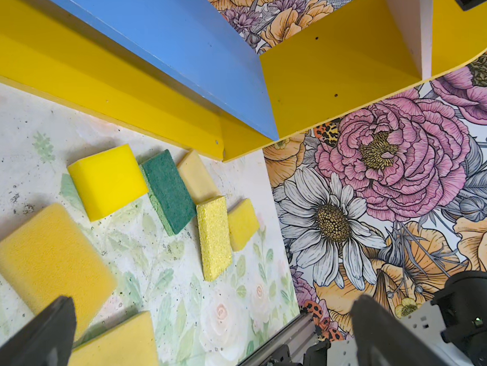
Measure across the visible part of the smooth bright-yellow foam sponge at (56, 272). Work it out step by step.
Actual size ≈ 11.0 cm
Edges: (21, 226), (91, 319)
Size in the image = √((91 − 21)² + (319 − 226)²) = 116 px
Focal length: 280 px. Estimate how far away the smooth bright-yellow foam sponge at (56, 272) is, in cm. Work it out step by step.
Depth = focal length × actual size / size in the image = 280 × 11.0 / 116 = 26.6 cm
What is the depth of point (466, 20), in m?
0.438
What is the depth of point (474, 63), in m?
0.698
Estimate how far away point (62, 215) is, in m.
0.299
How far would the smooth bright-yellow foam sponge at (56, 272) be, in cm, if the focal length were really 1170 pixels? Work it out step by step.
Depth = focal length × actual size / size in the image = 1170 × 11.0 / 116 = 110.9 cm
